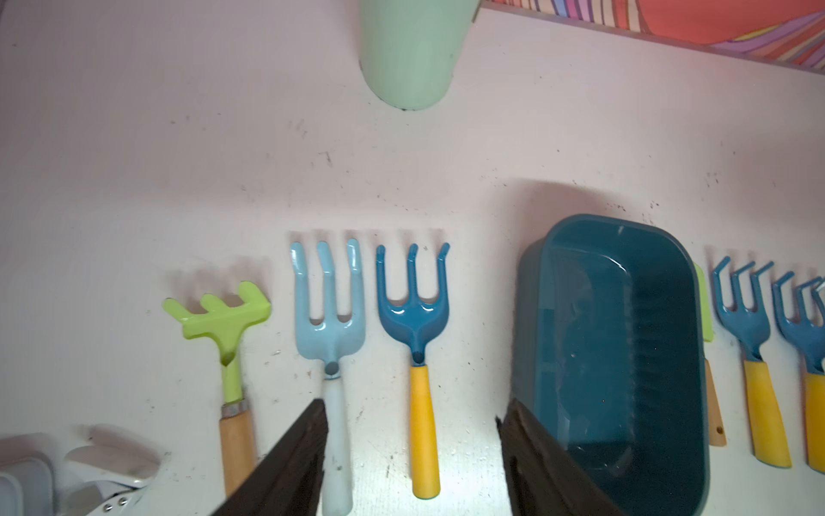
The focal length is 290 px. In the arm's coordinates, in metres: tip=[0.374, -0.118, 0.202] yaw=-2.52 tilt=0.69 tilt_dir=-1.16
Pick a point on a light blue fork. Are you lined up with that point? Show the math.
Light blue fork: pixel (328, 341)
Going straight down, the gripper lands at: (380, 351)
Gap right in the image ≈ -0.048 m
Gap up in the image ≈ 0.011 m
Image right, in the arm's axes = (cos(yaw), sin(yaw)) = (cos(-2.52), sin(-2.52)) = (-0.813, -0.582)
Image up, in the arm's axes = (-sin(yaw), cos(yaw)) = (0.582, -0.813)
Move = gap right * image right + gap up * image up = -0.048 * (-0.813, -0.582) + 0.011 * (0.582, -0.813) = (0.045, 0.019) m
New position = tip + move = (0.374, -0.118) + (0.045, 0.019) = (0.419, -0.099) m
Distance to move = sqrt(0.045^2 + 0.019^2) = 0.049 m
Lined up (within 0.02 m)? 0.049 >= 0.02, so no
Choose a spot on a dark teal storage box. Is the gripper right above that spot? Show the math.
Dark teal storage box: pixel (608, 353)
Going straight down, the gripper lands at: (380, 351)
Gap right in the image ≈ 0.247 m
Gap up in the image ≈ -0.006 m
Image right, in the arm's axes = (cos(yaw), sin(yaw)) = (cos(-2.52), sin(-2.52)) = (-0.813, -0.582)
Image up, in the arm's axes = (-sin(yaw), cos(yaw)) = (0.582, -0.813)
Move = gap right * image right + gap up * image up = 0.247 * (-0.813, -0.582) + (-0.006) * (0.582, -0.813) = (-0.204, -0.139) m
New position = tip + move = (0.374, -0.118) + (-0.204, -0.139) = (0.170, -0.257) m
Distance to move = sqrt((-0.204)^2 + (-0.139)^2) = 0.247 m
Lined up (within 0.02 m)? 0.247 >= 0.02, so no
